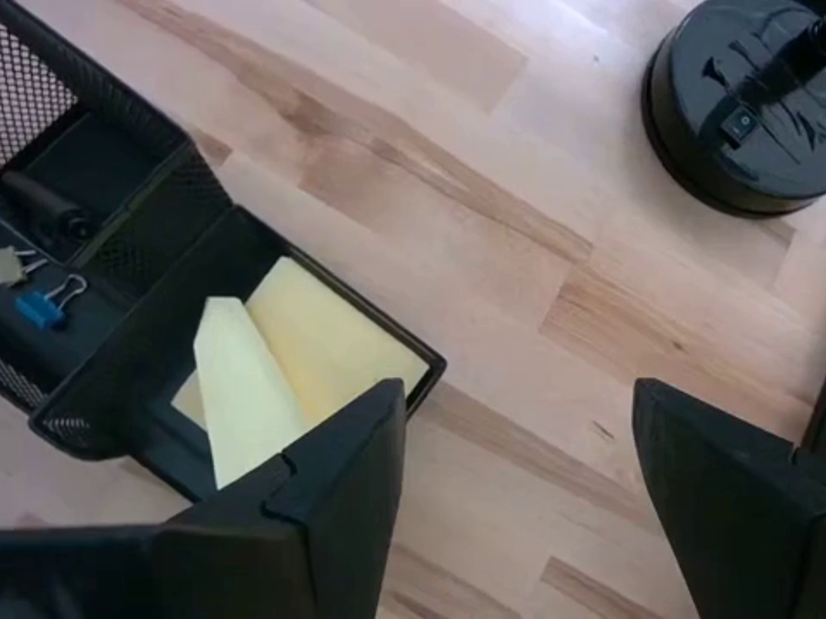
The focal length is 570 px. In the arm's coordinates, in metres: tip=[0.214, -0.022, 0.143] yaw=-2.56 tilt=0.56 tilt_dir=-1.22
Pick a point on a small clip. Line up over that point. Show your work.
Small clip: at (40, 307)
Spot straight below the gripper: (453, 408)
Offset right in the image ≈ -0.177 m
Offset up in the image ≈ 0.041 m
Image right, in the arm's axes = (cos(yaw), sin(yaw)) = (cos(-2.56), sin(-2.56)) = (-0.836, -0.549)
Image up, in the arm's axes = (-sin(yaw), cos(yaw)) = (0.549, -0.836)
Move = offset right × image right + offset up × image up = -0.177 × (-0.836, -0.549) + 0.041 × (0.549, -0.836) = (0.170, 0.063) m
New position = tip + move = (0.214, -0.022) + (0.170, 0.063) = (0.384, 0.041) m
Length of the move = √(0.170² + 0.063²) = 0.181 m
Already lined up (within 0.02 m)? 0.181 ≥ 0.02, so no
